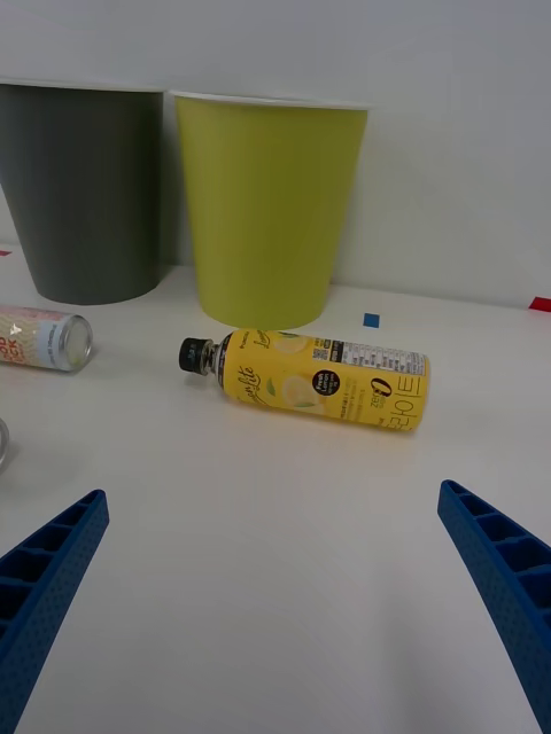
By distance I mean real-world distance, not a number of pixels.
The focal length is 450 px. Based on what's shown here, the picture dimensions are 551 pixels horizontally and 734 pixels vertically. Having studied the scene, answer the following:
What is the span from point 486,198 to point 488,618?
0.501 m

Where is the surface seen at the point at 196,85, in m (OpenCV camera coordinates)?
(-0.095, -0.350, 0.552)

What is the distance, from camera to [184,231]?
25.65 inches

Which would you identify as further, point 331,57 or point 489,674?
point 331,57

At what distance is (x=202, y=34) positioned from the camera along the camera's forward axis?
1.718ft

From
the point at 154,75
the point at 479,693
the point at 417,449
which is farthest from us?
the point at 154,75

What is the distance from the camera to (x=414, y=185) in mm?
573

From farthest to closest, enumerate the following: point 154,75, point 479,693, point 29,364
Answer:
point 154,75 > point 29,364 > point 479,693

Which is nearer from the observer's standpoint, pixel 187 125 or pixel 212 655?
pixel 212 655

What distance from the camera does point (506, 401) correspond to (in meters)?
0.428

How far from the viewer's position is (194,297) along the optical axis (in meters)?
0.586

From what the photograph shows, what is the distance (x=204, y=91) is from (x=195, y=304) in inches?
10.45

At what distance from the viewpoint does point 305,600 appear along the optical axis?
24.9 centimetres

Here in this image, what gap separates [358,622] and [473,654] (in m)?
0.059

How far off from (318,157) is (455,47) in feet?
0.776

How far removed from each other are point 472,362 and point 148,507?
0.366 metres

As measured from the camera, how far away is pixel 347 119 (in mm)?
407

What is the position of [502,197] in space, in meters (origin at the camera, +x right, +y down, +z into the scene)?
(0.288, -0.215, 0.563)

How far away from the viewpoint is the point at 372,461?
347mm

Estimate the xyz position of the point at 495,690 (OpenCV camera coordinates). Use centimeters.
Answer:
(10.8, 15.7, 21.7)

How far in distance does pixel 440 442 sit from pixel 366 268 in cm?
33.9

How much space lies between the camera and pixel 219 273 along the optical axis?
19.39 inches

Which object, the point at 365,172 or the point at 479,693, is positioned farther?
the point at 365,172
